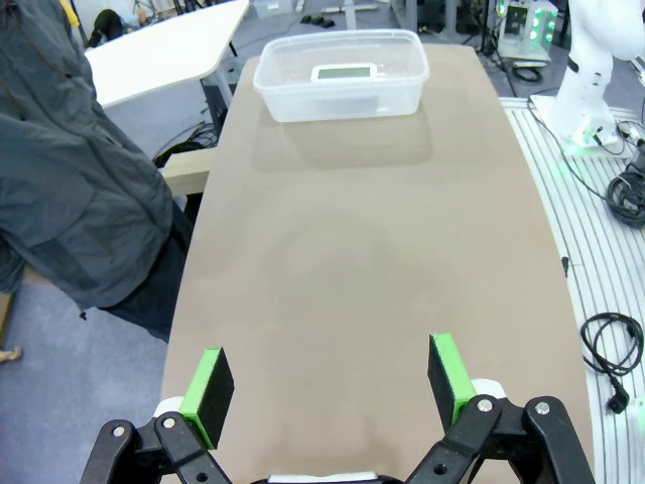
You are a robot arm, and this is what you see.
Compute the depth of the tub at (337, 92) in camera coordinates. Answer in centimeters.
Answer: ~62.4 cm
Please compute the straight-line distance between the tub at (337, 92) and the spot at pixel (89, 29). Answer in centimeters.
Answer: ~429.0 cm
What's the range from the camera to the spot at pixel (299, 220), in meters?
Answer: ~0.585 m
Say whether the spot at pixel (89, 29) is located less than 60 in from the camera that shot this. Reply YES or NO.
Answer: NO
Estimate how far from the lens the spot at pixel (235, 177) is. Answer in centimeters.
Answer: ~65.4 cm
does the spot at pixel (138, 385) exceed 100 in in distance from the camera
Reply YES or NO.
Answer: NO
